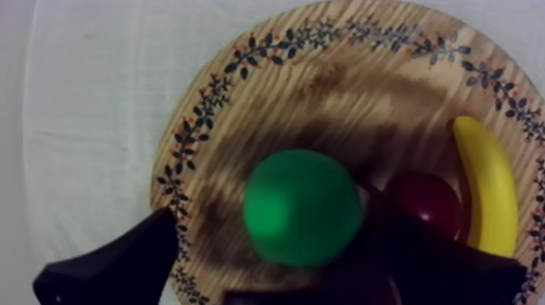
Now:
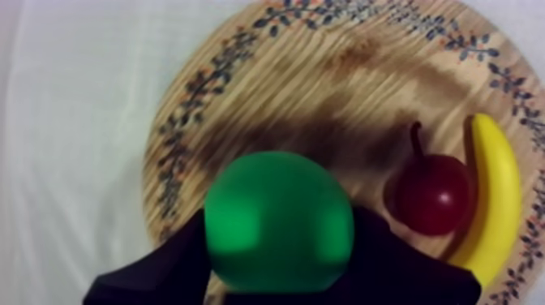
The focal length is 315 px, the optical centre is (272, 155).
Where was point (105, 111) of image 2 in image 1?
[111, 166]
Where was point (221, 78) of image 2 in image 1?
[205, 125]
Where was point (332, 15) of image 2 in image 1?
[296, 47]
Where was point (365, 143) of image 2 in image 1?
[349, 165]
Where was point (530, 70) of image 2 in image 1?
[508, 58]
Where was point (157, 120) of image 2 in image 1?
[156, 170]
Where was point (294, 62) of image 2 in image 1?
[268, 98]
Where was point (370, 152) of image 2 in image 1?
[355, 173]
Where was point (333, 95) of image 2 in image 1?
[311, 123]
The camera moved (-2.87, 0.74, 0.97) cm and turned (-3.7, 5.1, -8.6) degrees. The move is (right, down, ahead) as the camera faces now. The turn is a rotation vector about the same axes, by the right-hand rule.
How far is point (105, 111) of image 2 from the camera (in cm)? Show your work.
Match in image 1: (111, 166)
Lens distortion: too large to triangulate
Depth: about 23.9 cm
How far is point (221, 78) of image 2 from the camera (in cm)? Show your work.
Match in image 1: (205, 125)
Lens distortion: small
Without the rotation = (205, 125) rotated by (3.7, -5.1, 8.6) degrees = (181, 91)
Shift in x = 181 - 221 = -40 px
Pixels from centre = 181 - 272 = -91 px
Depth = (focal length * move right - pixels from centre * move ahead) / shift = (315 * (-2.87) - (-91) * 0.97) / (-40) = (-904.05 - (-88.27)) / (-40) = -815.78 / (-40) = 20.4 cm
